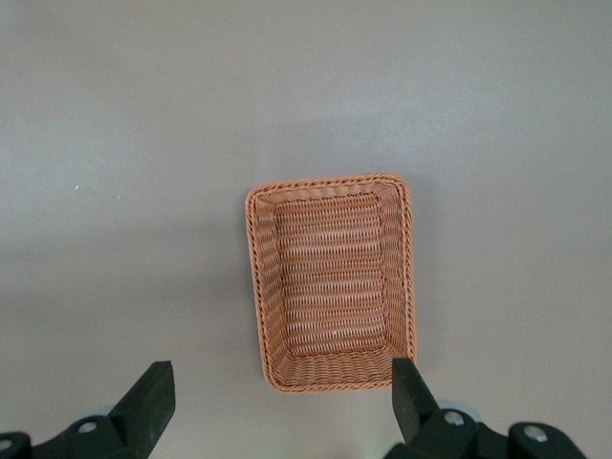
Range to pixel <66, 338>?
Around 66.9 cm
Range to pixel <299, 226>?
Around 60.7 cm
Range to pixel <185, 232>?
Around 62.4 cm
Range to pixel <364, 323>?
Around 63.3 cm
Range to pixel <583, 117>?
Around 55.8 cm
